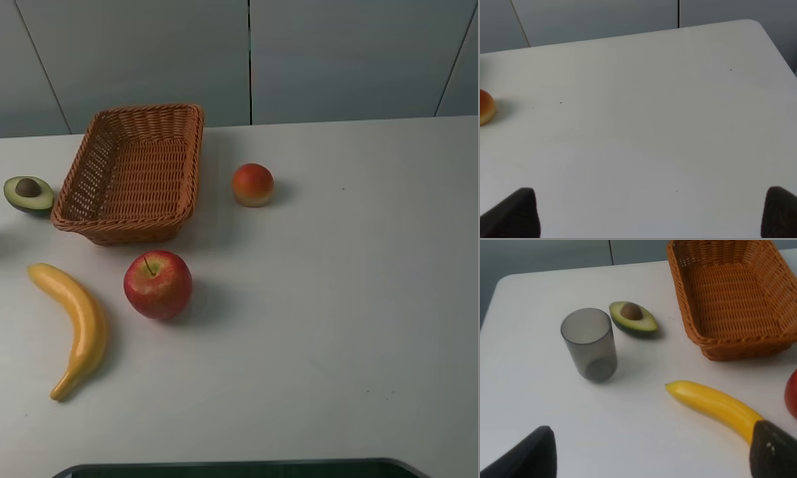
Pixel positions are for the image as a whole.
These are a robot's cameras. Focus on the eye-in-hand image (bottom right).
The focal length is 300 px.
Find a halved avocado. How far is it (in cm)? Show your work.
Pixel: (632, 318)
Opposite edges: (609, 309), (657, 329)
Apparent size = √((657 − 609)² + (329 − 309)²) = 52 px
Real size ≈ 8.9 cm
Depth = focal length × real size ÷ apparent size = 300 × 8.9 ÷ 52 = 51.3 cm
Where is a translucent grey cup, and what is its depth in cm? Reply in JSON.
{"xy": [589, 344], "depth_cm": 38.6}
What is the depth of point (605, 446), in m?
0.400
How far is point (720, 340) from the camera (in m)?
0.414
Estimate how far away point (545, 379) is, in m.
0.472
